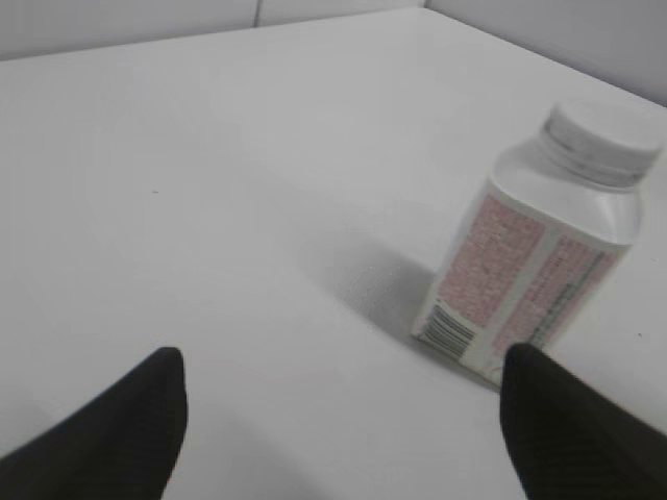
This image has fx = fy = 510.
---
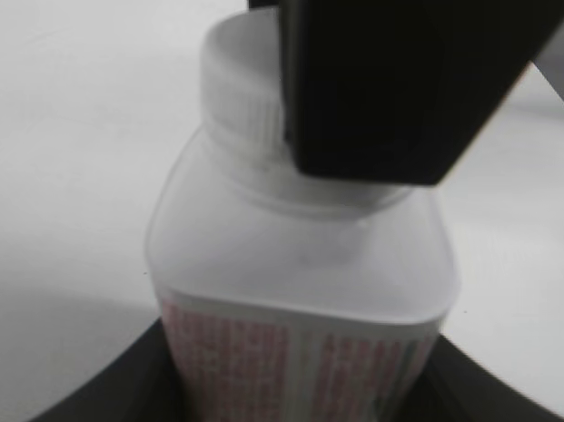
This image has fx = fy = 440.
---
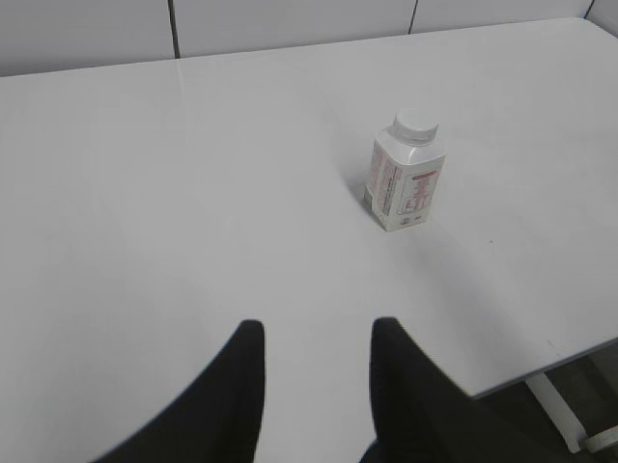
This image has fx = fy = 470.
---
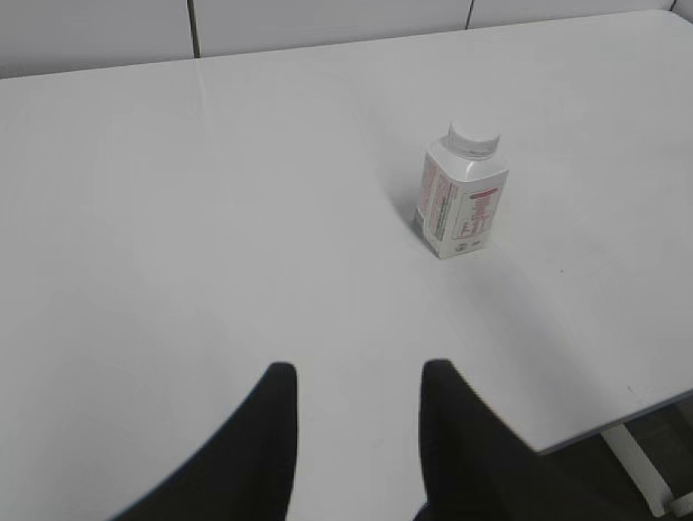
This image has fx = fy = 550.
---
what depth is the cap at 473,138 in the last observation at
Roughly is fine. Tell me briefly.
Roughly 38 cm from the viewpoint.

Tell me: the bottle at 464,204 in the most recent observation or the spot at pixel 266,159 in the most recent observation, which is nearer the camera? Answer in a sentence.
The bottle at 464,204 in the most recent observation is closer to the camera.

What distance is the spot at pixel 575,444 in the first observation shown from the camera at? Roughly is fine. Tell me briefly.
9 cm, roughly.

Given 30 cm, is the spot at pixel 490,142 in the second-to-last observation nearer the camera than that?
Nope

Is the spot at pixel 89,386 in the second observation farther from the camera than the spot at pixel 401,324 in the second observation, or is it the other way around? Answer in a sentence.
I think the spot at pixel 401,324 in the second observation.

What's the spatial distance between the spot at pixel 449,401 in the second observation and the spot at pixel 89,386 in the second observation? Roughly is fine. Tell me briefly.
Close to 6 cm.

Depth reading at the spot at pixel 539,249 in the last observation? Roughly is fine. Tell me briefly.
Looks like 46 cm.

